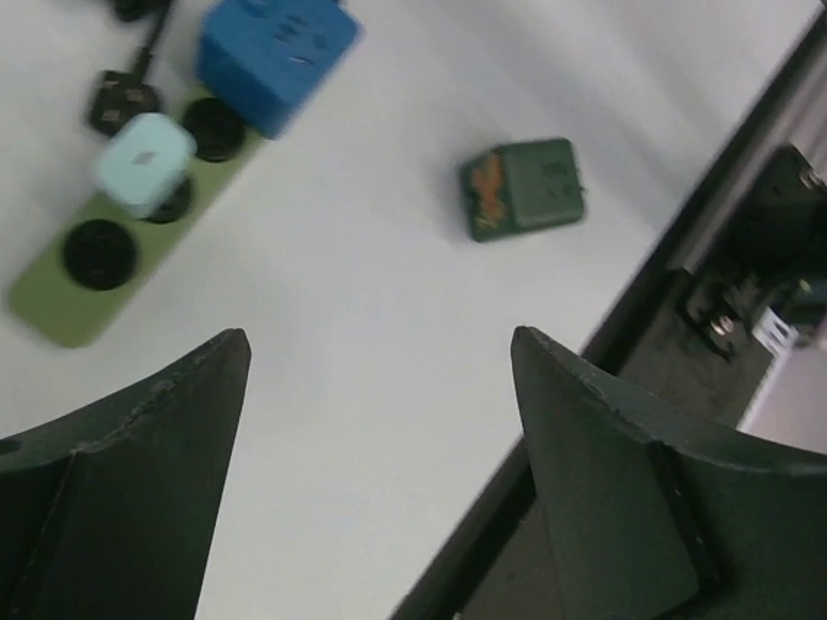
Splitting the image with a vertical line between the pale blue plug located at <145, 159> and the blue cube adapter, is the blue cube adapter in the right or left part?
right
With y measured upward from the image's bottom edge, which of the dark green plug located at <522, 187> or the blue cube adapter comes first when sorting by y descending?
the blue cube adapter
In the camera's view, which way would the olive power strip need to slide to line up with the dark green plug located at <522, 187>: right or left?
right
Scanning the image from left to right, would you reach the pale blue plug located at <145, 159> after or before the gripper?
before
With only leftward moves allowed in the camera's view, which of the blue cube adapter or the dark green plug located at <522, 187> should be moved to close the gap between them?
the dark green plug
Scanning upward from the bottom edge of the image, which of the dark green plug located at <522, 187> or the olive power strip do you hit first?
the olive power strip
